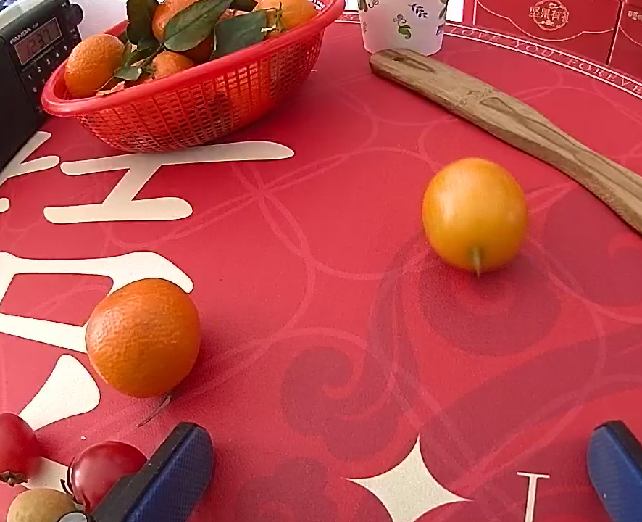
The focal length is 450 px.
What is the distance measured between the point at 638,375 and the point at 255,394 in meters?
0.12

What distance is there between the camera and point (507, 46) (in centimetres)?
26.6

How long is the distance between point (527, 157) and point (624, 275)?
2.83 inches

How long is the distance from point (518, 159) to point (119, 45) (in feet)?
0.71

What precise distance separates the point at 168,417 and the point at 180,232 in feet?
0.26

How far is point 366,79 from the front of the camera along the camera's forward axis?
0.791 ft

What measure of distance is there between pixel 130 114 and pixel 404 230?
12.8cm

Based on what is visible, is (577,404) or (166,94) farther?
(166,94)

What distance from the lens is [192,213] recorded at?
18.3 centimetres

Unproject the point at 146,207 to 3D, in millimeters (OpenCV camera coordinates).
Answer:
(-80, -25, 191)

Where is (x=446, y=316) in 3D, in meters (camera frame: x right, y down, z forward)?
(0.039, 0.017, 0.132)

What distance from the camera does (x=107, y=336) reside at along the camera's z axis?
0.361 feet

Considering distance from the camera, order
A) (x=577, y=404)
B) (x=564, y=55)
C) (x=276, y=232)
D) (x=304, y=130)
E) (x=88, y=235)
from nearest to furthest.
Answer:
(x=577, y=404), (x=276, y=232), (x=88, y=235), (x=304, y=130), (x=564, y=55)

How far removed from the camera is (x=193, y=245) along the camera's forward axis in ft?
0.56

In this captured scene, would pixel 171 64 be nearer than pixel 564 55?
Yes

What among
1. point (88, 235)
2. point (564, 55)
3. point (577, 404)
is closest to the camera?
point (577, 404)

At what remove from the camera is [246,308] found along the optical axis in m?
0.15

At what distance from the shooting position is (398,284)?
0.470ft

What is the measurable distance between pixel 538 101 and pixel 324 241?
0.489ft

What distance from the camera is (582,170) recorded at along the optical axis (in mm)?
160

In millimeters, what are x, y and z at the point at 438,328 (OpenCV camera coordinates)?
(35, 20, 130)

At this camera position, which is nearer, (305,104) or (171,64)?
(171,64)

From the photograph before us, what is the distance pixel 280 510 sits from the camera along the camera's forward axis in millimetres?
102
